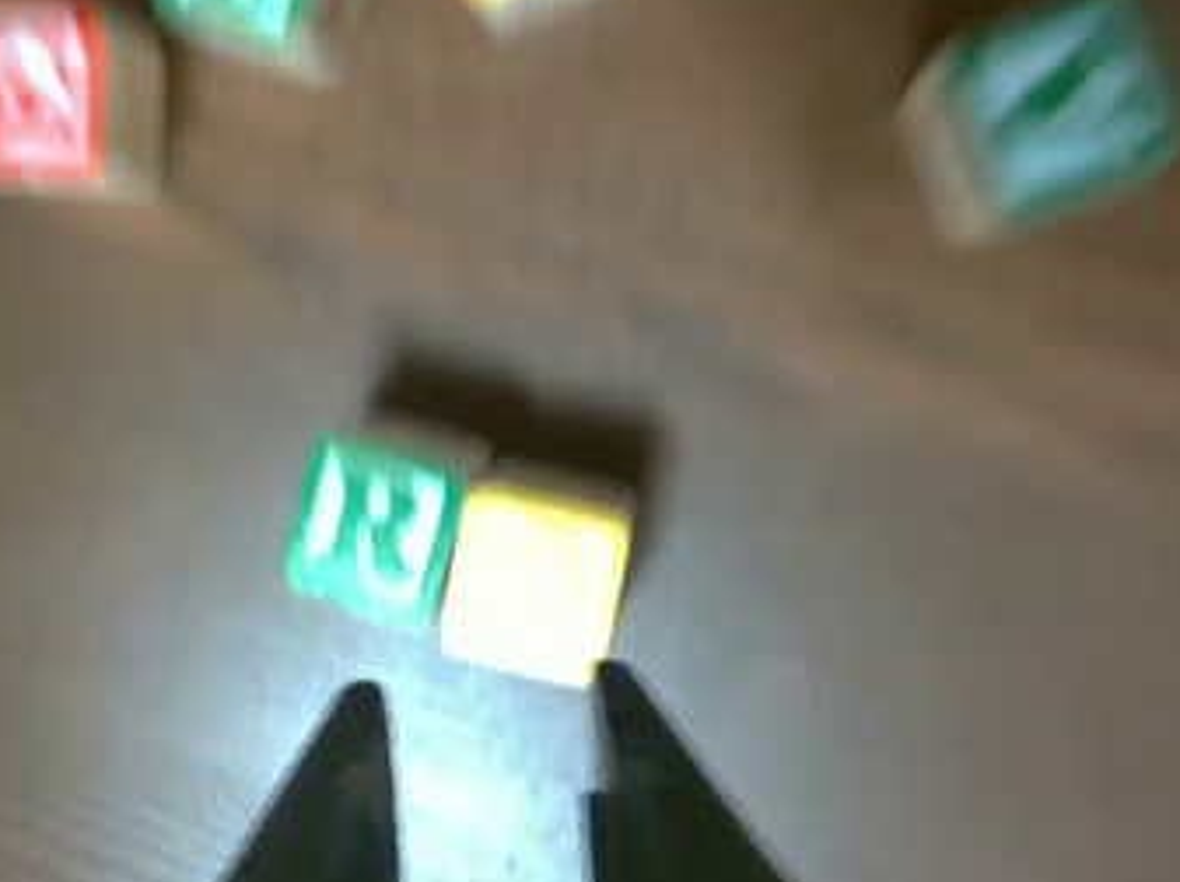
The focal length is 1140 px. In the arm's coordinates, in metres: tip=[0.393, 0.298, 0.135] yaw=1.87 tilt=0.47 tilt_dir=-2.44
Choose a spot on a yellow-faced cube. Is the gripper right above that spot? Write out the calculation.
Yellow-faced cube: at (544, 547)
Where the gripper would land: (580, 554)
Gap right in the image ~ -0.006 m
Gap up in the image ~ 0.001 m
Image right, in the arm's axes = (cos(yaw), sin(yaw)) = (cos(1.87), sin(1.87)) = (-0.295, 0.956)
Image up, in the arm's axes = (-sin(yaw), cos(yaw)) = (-0.956, -0.295)
Move = gap right * image right + gap up * image up = -0.006 * (-0.295, 0.956) + 0.001 * (-0.956, -0.295) = (0.001, -0.006) m
Goal = tip + move = (0.393, 0.298) + (0.001, -0.006) = (0.394, 0.292) m
Length of the move = sqrt(0.001**2 + (-0.006)**2) = 0.006 m
Lined up (within 0.02 m)? 0.006 < 0.02, so yes
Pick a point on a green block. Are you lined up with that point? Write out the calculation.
Green block: at (379, 516)
Where the gripper would land: (580, 554)
Gap right in the image ~ -0.037 m
Gap up in the image ~ 0.005 m
Image right, in the arm's axes = (cos(yaw), sin(yaw)) = (cos(1.87), sin(1.87)) = (-0.295, 0.956)
Image up, in the arm's axes = (-sin(yaw), cos(yaw)) = (-0.956, -0.295)
Move = gap right * image right + gap up * image up = -0.037 * (-0.295, 0.956) + 0.005 * (-0.956, -0.295) = (0.006, -0.037) m
Goal = tip + move = (0.393, 0.298) + (0.006, -0.037) = (0.399, 0.261) m
Length of the move = sqrt(0.006**2 + (-0.037)**2) = 0.037 m
Lined up (within 0.02 m)? 0.037 >= 0.02, so no
